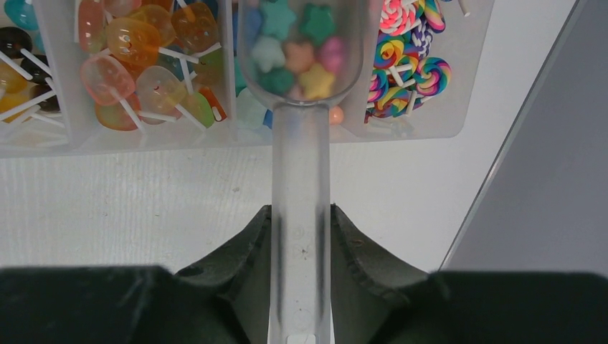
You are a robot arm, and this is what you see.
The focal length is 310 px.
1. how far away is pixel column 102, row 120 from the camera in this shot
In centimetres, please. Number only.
16.0
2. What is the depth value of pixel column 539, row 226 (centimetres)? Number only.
32.6
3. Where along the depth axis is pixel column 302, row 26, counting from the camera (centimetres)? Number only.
14.0
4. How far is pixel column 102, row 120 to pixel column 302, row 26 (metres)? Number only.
0.113
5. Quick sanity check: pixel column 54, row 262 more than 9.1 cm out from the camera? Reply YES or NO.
YES
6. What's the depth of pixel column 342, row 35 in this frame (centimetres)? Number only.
14.6
